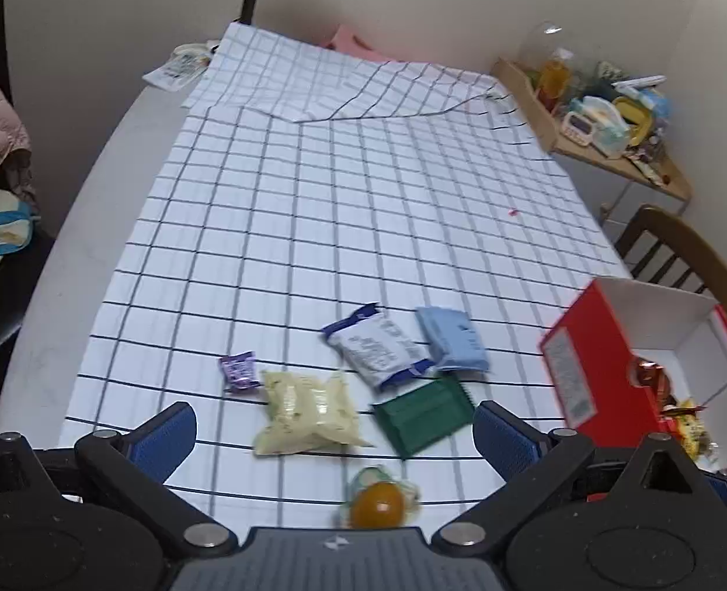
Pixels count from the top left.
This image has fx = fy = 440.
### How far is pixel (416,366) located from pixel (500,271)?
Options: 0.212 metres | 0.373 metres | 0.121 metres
0.212 metres

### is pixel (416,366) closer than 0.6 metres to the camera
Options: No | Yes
Yes

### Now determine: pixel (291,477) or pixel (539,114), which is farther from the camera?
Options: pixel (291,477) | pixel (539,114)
pixel (539,114)

